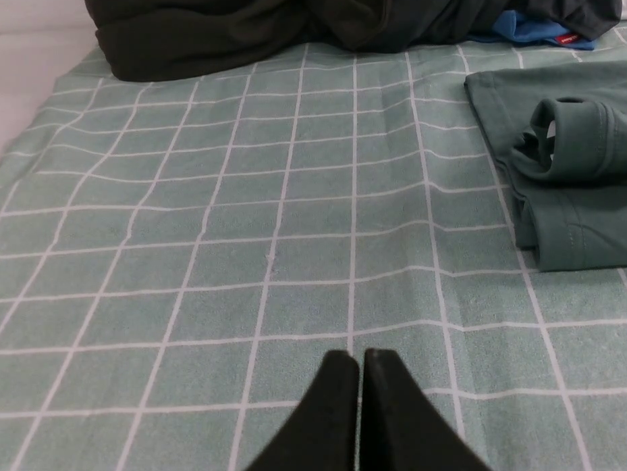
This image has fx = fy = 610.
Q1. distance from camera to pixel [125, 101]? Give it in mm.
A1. 546mm

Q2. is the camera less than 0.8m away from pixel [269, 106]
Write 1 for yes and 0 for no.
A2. 1

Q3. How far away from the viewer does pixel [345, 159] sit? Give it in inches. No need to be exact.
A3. 17in

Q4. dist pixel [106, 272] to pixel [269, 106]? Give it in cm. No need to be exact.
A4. 21cm

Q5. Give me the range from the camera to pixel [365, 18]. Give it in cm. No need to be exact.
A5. 55cm

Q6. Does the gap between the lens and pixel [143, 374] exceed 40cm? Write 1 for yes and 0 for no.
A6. 0

